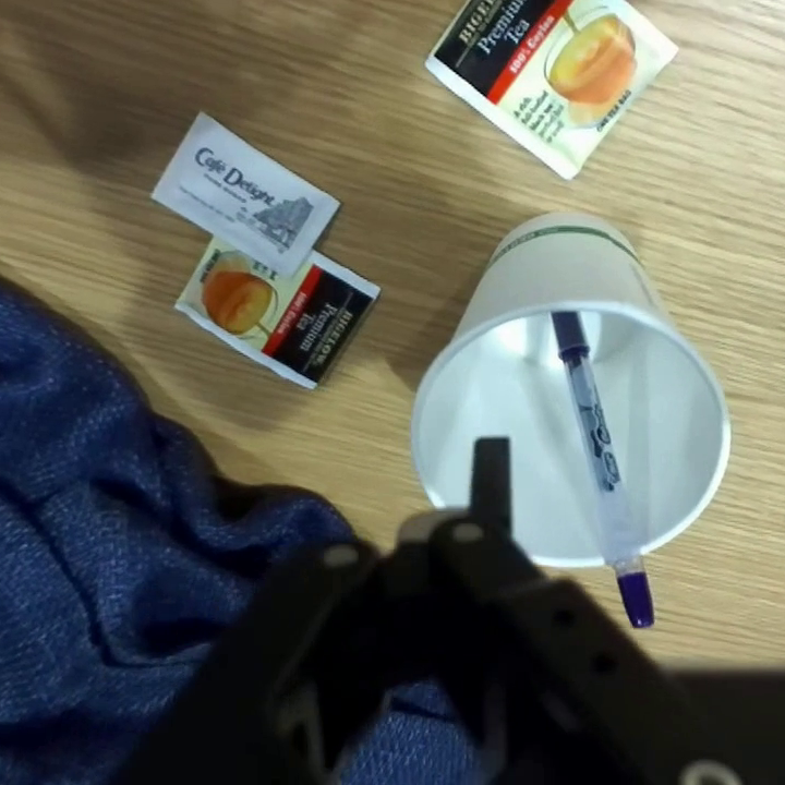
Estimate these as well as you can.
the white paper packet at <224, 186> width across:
0.035 m.
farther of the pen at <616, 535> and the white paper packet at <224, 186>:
The white paper packet.
